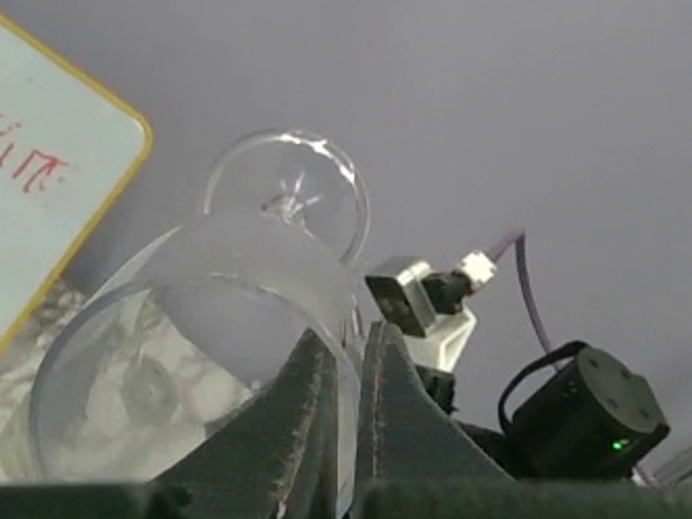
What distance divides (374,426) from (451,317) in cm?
36.6

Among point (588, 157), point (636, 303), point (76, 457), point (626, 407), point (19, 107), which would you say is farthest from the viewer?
point (636, 303)

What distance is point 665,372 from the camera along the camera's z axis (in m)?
0.82

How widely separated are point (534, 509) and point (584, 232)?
0.76 m

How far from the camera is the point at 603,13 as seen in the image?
0.66 metres

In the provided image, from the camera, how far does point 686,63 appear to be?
2.179ft

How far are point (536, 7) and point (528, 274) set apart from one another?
10.20 inches

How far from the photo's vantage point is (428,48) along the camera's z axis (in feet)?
2.33

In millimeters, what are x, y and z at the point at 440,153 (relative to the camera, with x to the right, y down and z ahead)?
(89, -99, 756)

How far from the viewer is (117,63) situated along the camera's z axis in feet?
2.60

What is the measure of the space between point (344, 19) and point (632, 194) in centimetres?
30.4

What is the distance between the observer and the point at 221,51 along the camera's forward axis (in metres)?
0.76

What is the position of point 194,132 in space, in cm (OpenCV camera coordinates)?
(-14.7, -12.5, 80.7)

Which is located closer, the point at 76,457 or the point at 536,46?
the point at 76,457

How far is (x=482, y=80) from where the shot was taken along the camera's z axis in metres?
0.71

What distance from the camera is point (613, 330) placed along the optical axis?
807mm

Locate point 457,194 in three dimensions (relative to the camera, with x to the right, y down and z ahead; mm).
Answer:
(106, -62, 773)

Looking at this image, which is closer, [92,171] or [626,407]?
[626,407]

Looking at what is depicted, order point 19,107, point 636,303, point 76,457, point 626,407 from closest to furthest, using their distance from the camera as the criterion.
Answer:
point 76,457 < point 626,407 < point 19,107 < point 636,303

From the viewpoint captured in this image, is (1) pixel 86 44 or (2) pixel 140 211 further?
(2) pixel 140 211

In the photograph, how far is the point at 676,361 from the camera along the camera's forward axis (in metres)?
0.81

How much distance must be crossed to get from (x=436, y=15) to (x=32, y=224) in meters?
0.38

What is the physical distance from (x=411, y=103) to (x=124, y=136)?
0.830 feet
